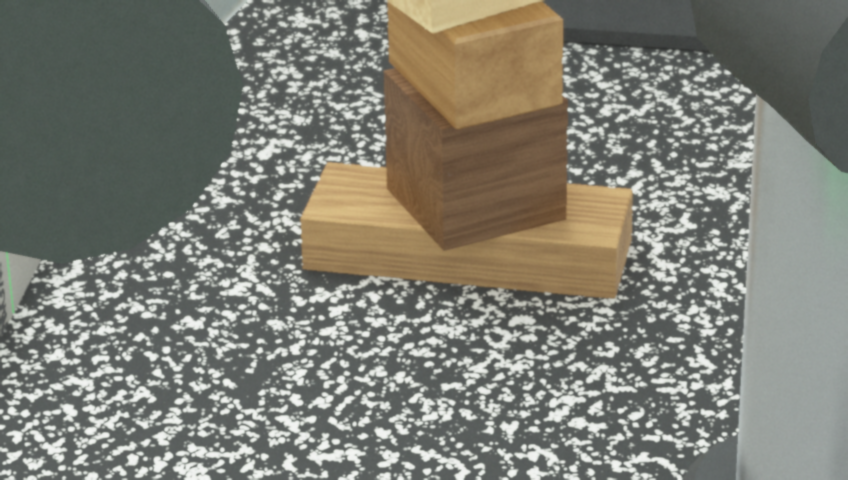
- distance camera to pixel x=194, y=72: 509 mm
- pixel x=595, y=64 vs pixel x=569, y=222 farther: pixel x=595, y=64
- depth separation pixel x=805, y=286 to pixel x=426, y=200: 210 mm
